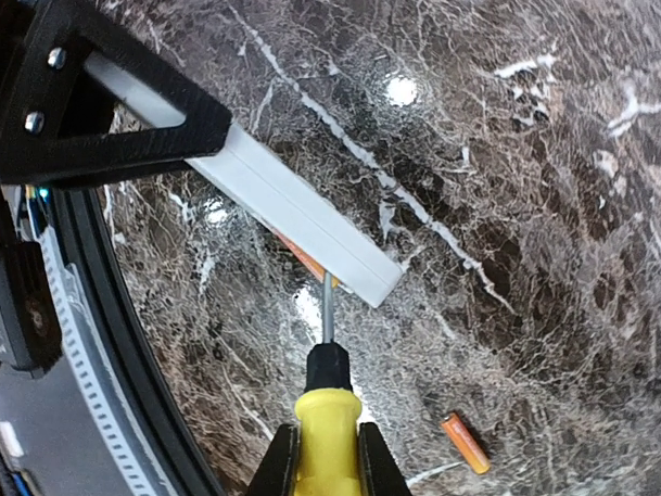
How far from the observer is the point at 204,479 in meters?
0.249

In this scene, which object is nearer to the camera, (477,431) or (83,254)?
(477,431)

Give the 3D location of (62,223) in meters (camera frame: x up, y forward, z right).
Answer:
(0.025, 0.294, -0.258)

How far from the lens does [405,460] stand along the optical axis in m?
0.200

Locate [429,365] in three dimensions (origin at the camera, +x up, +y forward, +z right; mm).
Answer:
(-65, 195, 55)

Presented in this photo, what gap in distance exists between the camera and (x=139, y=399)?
268 millimetres

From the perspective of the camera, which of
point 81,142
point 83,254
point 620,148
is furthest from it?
point 83,254

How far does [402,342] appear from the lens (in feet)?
0.657

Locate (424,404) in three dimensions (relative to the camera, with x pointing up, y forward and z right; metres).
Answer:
(-0.090, 0.197, 0.054)

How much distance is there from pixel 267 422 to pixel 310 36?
0.838 ft

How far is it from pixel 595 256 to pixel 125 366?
347 mm

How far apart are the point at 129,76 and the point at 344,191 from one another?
0.433 ft

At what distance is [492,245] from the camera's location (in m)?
0.184

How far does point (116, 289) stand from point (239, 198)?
0.210 meters

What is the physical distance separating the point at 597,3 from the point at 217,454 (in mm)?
406

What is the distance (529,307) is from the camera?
17.8 centimetres

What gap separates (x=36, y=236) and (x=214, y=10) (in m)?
0.295

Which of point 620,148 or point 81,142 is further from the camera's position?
point 620,148

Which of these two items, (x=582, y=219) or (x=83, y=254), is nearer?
(x=582, y=219)

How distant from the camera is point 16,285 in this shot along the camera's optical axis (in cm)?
10.3

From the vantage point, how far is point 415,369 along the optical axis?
19.8 centimetres

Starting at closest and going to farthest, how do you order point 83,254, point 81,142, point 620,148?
1. point 81,142
2. point 620,148
3. point 83,254

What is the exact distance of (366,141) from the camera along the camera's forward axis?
0.669ft
